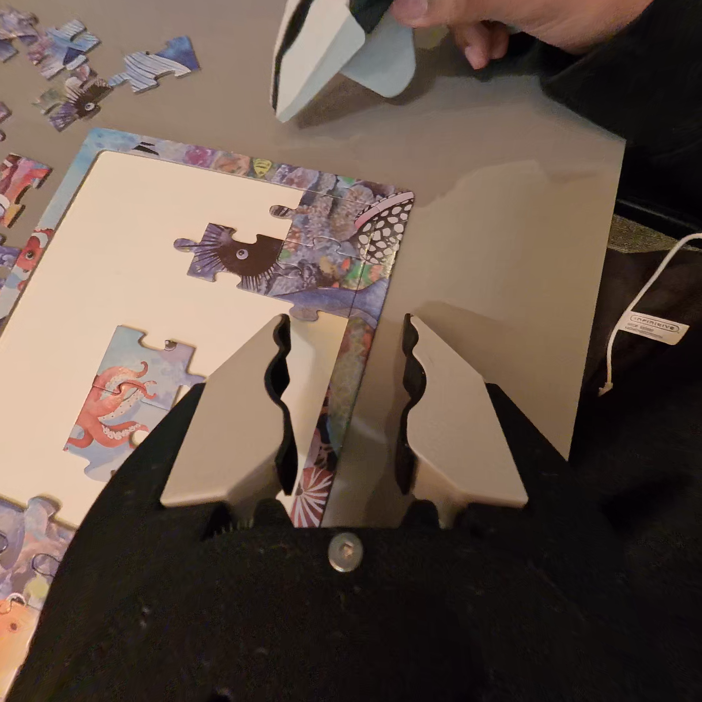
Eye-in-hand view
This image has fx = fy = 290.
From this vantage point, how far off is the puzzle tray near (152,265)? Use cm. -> 16.9
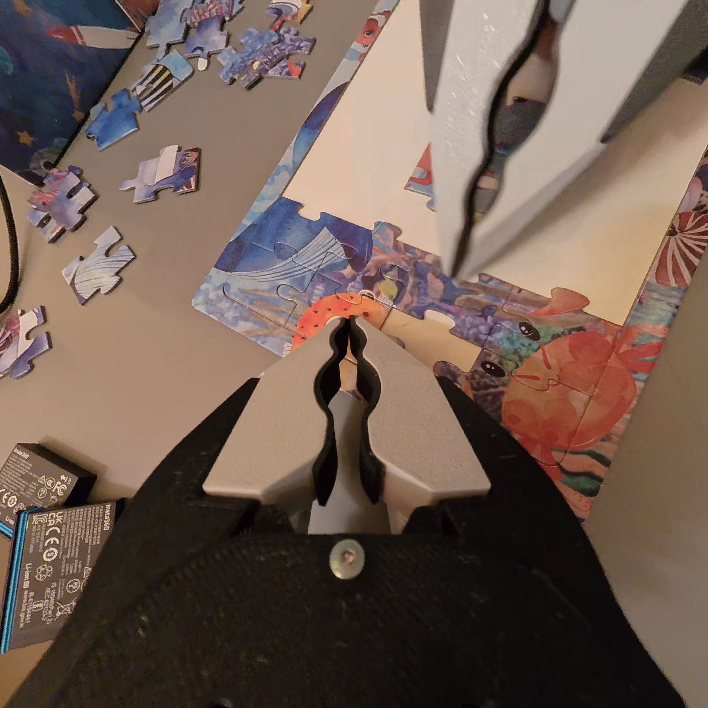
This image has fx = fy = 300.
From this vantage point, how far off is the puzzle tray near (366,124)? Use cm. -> 18.0
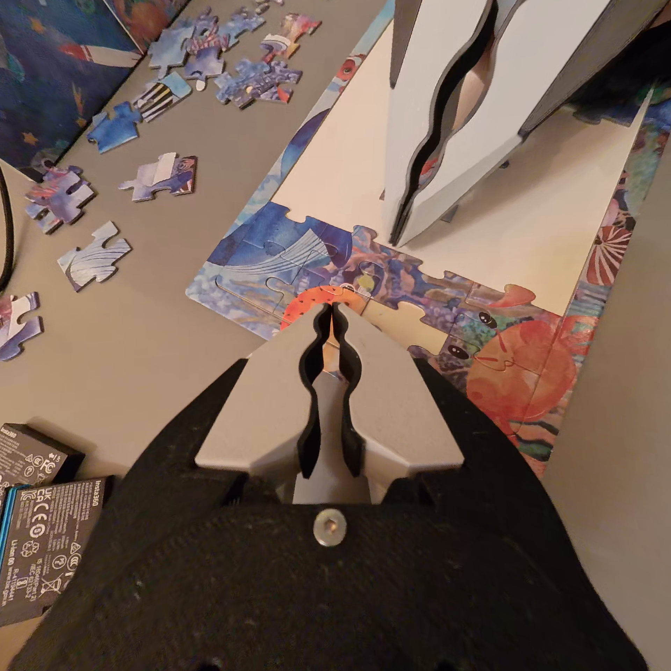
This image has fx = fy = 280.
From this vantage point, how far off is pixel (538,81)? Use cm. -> 10.0
